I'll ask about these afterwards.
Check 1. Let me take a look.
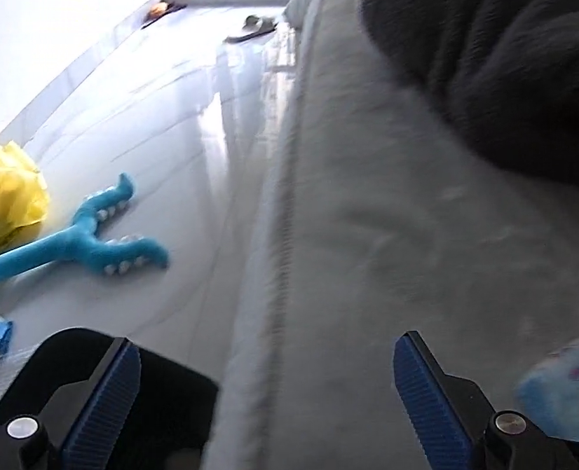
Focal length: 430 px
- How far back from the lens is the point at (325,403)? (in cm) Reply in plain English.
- Roughly 18 cm.
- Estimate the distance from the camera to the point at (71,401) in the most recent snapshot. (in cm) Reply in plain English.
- Depth: 8 cm.
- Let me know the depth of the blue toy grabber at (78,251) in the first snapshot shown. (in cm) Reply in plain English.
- Around 78 cm.
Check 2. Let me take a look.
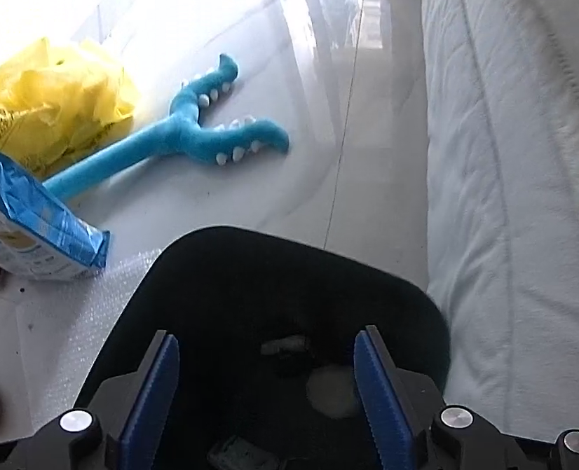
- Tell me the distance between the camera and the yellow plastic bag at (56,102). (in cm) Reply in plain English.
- Looks like 71 cm.
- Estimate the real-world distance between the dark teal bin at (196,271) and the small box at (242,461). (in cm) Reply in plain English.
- Approximately 27 cm.
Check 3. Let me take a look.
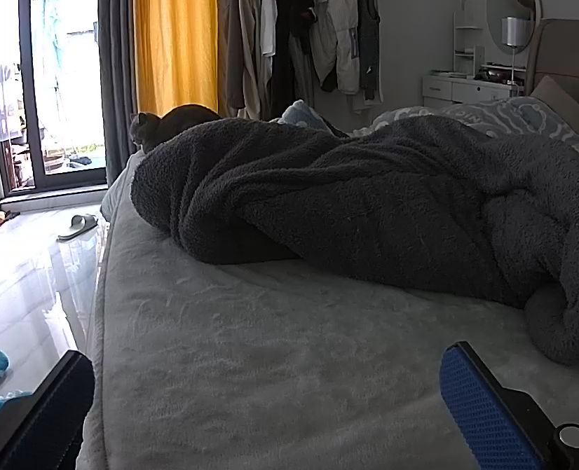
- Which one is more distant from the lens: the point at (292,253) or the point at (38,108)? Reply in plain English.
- The point at (38,108) is farther.
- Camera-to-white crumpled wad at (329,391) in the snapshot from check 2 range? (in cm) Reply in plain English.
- Around 47 cm.
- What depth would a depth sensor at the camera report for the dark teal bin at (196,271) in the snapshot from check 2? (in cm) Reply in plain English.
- About 33 cm.
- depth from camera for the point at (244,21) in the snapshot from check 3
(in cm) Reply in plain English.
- Its depth is about 186 cm.
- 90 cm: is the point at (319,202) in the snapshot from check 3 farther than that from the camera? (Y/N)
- N.
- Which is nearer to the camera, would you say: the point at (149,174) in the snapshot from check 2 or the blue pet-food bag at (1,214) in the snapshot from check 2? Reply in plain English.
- The nearer one is the blue pet-food bag at (1,214) in the snapshot from check 2.
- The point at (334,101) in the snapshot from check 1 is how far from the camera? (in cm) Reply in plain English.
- Close to 39 cm.
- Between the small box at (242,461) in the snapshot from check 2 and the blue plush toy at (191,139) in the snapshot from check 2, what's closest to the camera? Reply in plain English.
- It looks like the small box is nearer.
